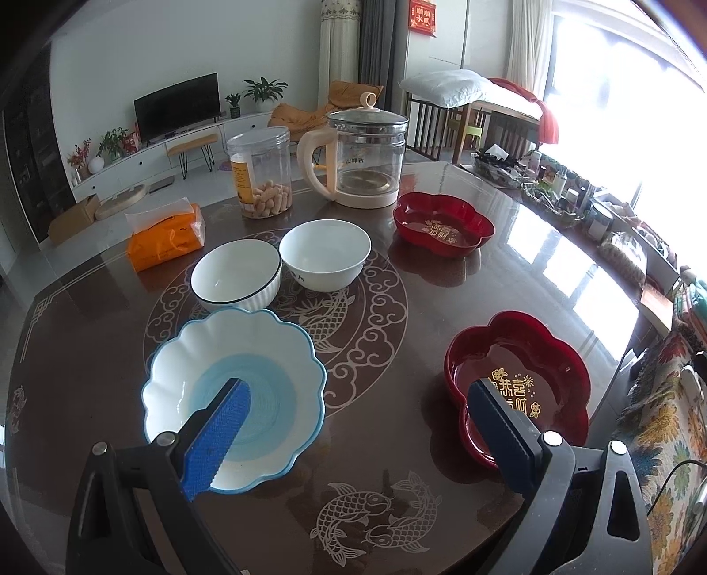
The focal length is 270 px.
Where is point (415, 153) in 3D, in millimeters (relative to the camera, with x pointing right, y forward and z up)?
(537, 2231, 1411)

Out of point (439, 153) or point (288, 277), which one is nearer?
point (288, 277)

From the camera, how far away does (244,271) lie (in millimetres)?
327

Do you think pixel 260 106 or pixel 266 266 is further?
pixel 260 106

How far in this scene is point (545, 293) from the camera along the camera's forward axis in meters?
0.373

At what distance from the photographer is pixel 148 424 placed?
168 millimetres

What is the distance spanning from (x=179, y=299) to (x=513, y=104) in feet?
8.523

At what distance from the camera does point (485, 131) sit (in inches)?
100.47

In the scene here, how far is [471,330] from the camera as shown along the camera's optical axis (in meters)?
0.257

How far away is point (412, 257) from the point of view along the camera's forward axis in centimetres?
41.2

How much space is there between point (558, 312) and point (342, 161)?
45.4cm

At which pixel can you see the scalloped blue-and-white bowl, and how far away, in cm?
(275, 398), 24.3 cm

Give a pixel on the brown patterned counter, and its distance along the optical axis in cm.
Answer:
(376,465), 21.5 cm

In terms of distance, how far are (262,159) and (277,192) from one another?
0.228ft

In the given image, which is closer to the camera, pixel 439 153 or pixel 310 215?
pixel 310 215

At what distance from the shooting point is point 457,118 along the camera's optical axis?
5.968 feet

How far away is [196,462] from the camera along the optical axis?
2.44 inches

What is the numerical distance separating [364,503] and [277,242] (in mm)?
387

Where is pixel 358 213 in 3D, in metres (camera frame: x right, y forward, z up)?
(0.001, 0.493, 0.170)
